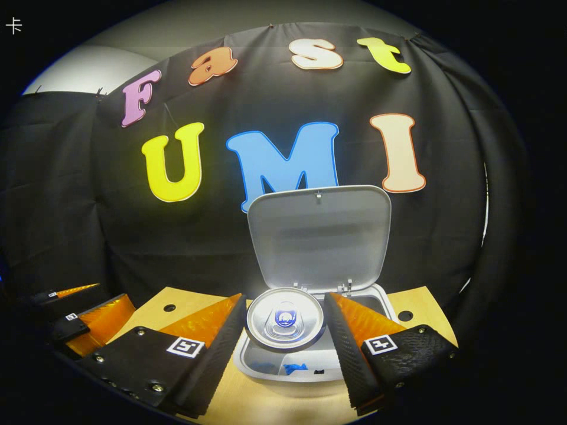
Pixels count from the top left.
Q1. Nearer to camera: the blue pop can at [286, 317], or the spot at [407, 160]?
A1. The blue pop can at [286, 317]

